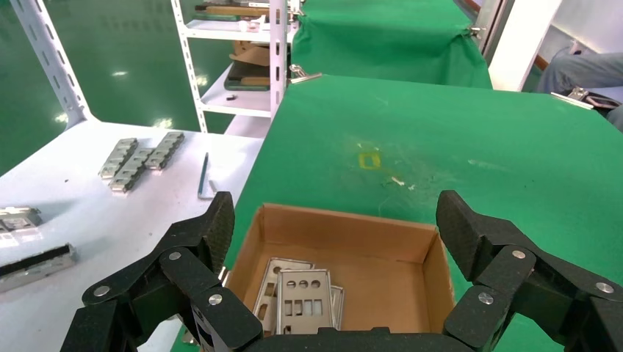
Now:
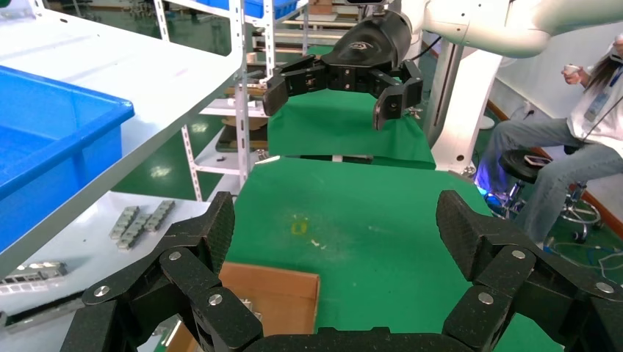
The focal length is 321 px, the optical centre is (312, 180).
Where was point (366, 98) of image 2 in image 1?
[414, 14]
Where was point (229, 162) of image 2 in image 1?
[241, 101]
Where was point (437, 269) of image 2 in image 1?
[589, 220]
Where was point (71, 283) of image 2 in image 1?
[49, 236]
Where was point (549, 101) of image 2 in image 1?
[603, 38]
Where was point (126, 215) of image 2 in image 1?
[121, 149]
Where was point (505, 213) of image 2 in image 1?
hidden
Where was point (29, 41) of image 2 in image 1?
out of view
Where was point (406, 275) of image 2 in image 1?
[547, 228]
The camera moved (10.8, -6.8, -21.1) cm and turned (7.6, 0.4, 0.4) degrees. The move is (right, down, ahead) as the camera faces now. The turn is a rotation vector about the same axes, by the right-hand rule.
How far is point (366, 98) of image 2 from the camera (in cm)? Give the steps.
Match in image 1: (414, 14)
Lens distortion: small
Without the rotation = (414, 14) rotated by (-7.6, -0.4, -0.4) degrees = (405, 64)
Shift in x = 405 - 366 = 39 px
Pixels from centre = 405 - 312 = 93 px
Depth = (focal length × move right - pixels from centre × move ahead) / shift = (321 × 10.8 - 93 × (-21.1)) / 39 = (3466.8 - (-1962.3)) / 39 = 5429.1 / 39 = 139.2 cm
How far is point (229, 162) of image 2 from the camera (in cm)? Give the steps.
Match in image 1: (241, 101)
Lens distortion: small
Without the rotation = (241, 101) rotated by (-7.6, -0.4, -0.4) degrees = (240, 145)
Shift in y = 145 - 162 = -17 px
Pixels from centre = 145 - 180 = -35 px
Depth = (focal length × move down - pixels from centre × move ahead) / shift = (321 × (-6.8) - (-35) × (-21.1)) / (-17) = (-2182.8 - 738.5) / (-17) = -2921.3 / (-17) = 171.8 cm
